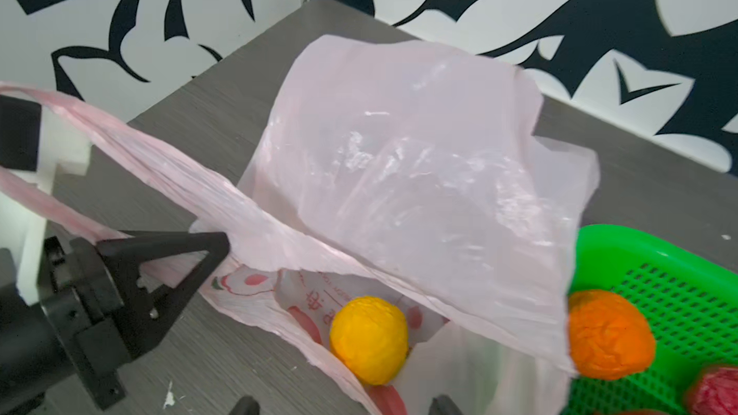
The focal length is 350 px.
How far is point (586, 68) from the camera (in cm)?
52.7
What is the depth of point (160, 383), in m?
0.322
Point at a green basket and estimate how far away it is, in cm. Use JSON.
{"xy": [637, 249], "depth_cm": 29.6}
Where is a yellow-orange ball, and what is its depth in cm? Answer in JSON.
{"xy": [370, 340], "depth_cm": 27.3}
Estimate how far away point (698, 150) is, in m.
0.501
